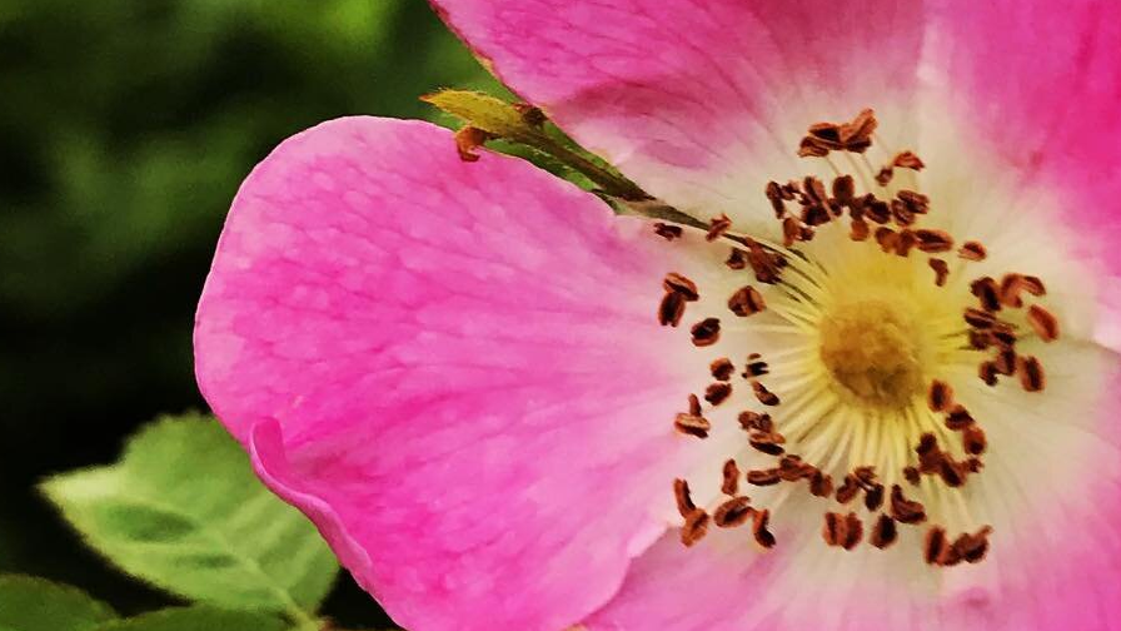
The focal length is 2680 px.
the stamen cluster at (x=818, y=387) depth from viewpoint (cm): 12.5
gripper opening for the stamen cluster at (x=818, y=387) (cm): 1.8
